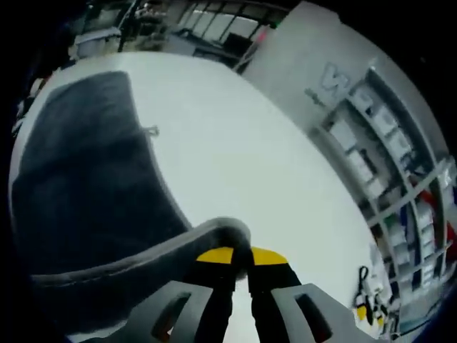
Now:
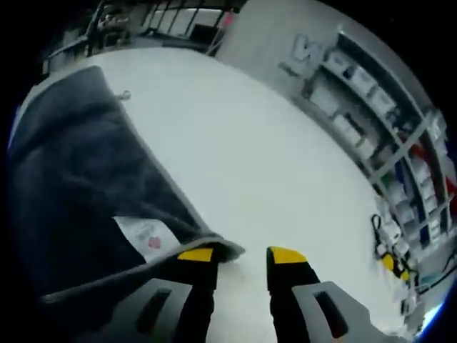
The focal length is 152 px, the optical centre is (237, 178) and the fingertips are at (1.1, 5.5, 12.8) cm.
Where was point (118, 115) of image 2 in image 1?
[144, 155]
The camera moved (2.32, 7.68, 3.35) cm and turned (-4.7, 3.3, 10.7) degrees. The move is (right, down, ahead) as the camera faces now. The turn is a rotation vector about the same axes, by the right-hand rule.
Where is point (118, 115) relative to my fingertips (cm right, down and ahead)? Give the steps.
In image 1: (144, 155)
Lens distortion: too large to triangulate
Depth by eye ≈ 16.7 cm
Right of the camera ≈ -18.6 cm
Down from the camera ≈ -9.9 cm
From the fingertips = (right, down, depth) − fingertips = (-18.6, -9.9, 16.7) − (1.1, 5.5, 12.8) = (-19.7, -15.4, 3.9) cm
Would the fingertips close on that exact spot? no
